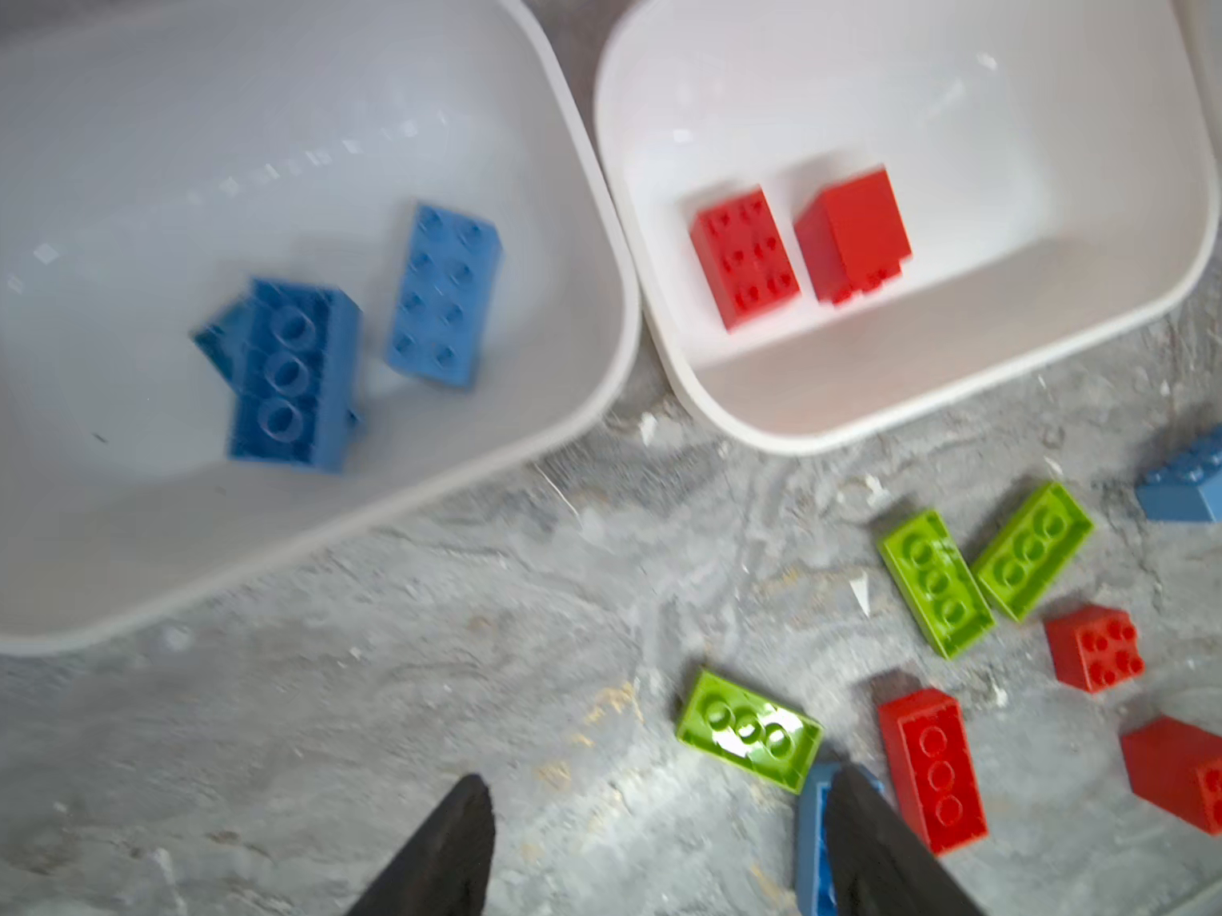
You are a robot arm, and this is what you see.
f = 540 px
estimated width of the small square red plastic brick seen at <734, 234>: 1.4in
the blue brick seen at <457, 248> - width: 1.3in
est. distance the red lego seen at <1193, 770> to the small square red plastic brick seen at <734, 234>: 12.6in
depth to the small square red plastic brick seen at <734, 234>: 9.2in
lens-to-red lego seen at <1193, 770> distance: 10.0in
